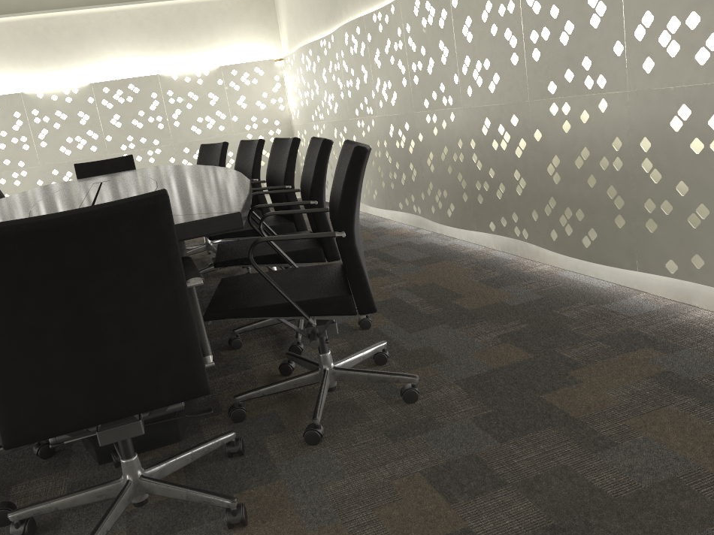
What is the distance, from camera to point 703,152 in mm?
2059

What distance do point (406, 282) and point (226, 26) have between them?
14.3 feet

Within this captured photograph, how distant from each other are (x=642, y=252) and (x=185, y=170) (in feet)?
7.67

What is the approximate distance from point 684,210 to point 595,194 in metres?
0.43

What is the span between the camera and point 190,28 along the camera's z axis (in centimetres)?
638

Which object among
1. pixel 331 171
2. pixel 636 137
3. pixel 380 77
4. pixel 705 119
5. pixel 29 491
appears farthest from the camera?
pixel 331 171

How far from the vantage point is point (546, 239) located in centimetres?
296

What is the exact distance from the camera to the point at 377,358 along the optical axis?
223cm

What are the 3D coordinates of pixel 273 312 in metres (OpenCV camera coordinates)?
(-0.22, 0.12, 1.77)

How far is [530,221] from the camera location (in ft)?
10.1

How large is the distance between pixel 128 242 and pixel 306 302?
1.94ft

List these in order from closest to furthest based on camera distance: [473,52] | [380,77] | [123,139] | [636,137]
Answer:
[636,137] < [473,52] < [380,77] < [123,139]

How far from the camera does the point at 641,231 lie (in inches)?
94.5

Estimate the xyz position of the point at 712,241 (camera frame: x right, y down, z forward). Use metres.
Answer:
(1.13, -0.08, 2.13)

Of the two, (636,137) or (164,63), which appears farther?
(164,63)

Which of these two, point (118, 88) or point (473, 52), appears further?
point (118, 88)

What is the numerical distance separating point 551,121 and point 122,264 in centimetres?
202

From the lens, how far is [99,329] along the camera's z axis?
1322 millimetres

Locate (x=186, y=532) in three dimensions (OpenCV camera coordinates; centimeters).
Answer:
(-38, 59, 148)

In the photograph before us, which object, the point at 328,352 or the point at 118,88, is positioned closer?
the point at 328,352

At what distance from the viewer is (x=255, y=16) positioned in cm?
656

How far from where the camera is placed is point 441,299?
2847mm

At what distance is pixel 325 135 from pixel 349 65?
104 centimetres
